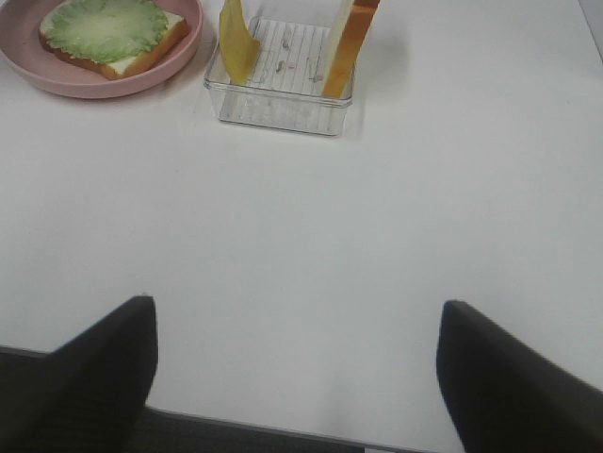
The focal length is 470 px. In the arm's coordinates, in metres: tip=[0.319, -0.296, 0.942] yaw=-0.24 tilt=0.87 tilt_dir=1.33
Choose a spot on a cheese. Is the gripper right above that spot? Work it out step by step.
Cheese: at (239, 49)
Spot straight below the gripper: (294, 417)
Error right in the picture ≈ -0.053 m
Error up in the picture ≈ 0.336 m
Picture right, in the arm's axes = (cos(yaw), sin(yaw)) = (cos(-0.24), sin(-0.24)) = (0.971, -0.238)
Picture up, in the arm's axes = (-sin(yaw), cos(yaw)) = (0.238, 0.971)
Move = error right · picture right + error up · picture up = -0.053 · (0.971, -0.238) + 0.336 · (0.238, 0.971) = (0.029, 0.339) m
Target = tip + move = (0.319, -0.296) + (0.029, 0.339) = (0.348, 0.043) m
Distance to move = √(0.029² + 0.339²) = 0.340 m
Lined up (within 0.02 m)? 0.340 ≥ 0.02, so no
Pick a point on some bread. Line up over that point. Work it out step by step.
Bread: at (128, 66)
Spot straight below the gripper: (294, 417)
Error right in the picture ≈ -0.157 m
Error up in the picture ≈ 0.310 m
Picture right, in the arm's axes = (cos(yaw), sin(yaw)) = (cos(-0.24), sin(-0.24)) = (0.971, -0.238)
Picture up, in the arm's axes = (-sin(yaw), cos(yaw)) = (0.238, 0.971)
Move = error right · picture right + error up · picture up = -0.157 · (0.971, -0.238) + 0.310 · (0.238, 0.971) = (-0.079, 0.338) m
Target = tip + move = (0.319, -0.296) + (-0.079, 0.338) = (0.240, 0.042) m
Distance to move = √((-0.079)² + 0.338²) = 0.347 m
Lined up before moving (within 0.02 m)? 0.347 ≥ 0.02, so no
